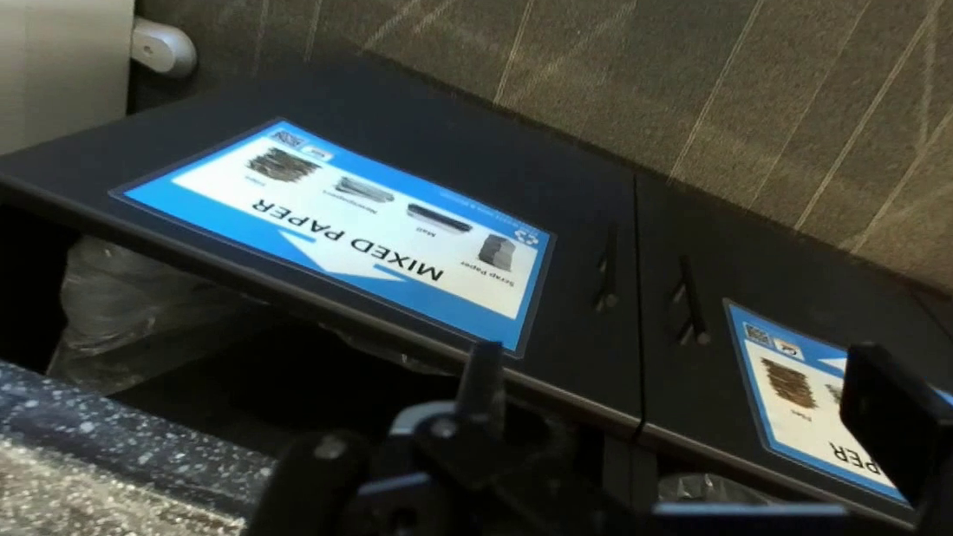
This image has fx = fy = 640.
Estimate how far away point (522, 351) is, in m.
0.44
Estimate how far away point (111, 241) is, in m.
0.40
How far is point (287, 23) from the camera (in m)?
0.99
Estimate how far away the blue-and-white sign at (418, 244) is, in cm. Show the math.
Actual size ≈ 27.9 cm
Edge pixels: (200, 158), (537, 292)
Size in the image = √((537 − 200)² + (292 − 158)²) = 363 px
Distance from the camera = focal length × actual size ÷ size in the image = 640 × 27.9 ÷ 363 = 49.2 cm
